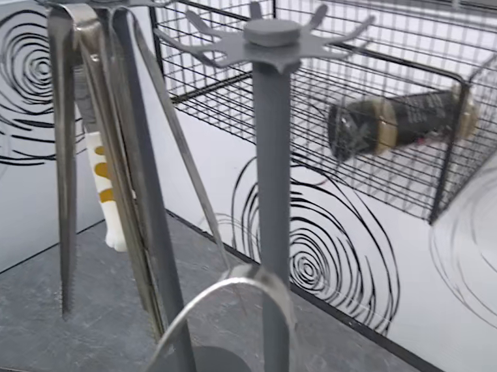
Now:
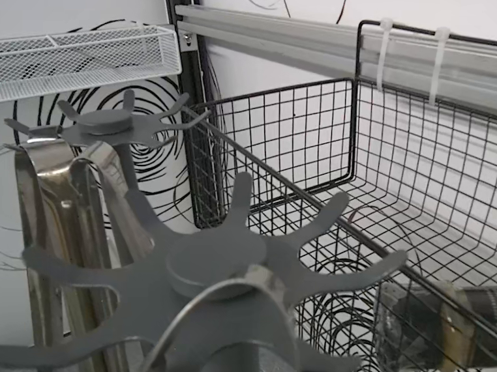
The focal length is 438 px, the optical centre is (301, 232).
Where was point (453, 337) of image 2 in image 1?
[383, 128]
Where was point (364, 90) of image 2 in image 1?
out of view
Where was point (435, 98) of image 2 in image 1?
out of view
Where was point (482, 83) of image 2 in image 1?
out of view
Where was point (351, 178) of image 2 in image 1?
hidden
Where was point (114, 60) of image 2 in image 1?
out of view
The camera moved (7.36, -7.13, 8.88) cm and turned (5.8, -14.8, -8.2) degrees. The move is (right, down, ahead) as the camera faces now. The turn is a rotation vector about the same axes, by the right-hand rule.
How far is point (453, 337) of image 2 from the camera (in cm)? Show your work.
Same point in image 1: (383, 128)
Lens distortion: small, but non-square pixels can throw off triangulation
Depth ≈ 19.8 cm
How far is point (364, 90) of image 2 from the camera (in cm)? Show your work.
Same point in image 1: out of view, so can't triangulate
Depth ≈ 40.6 cm
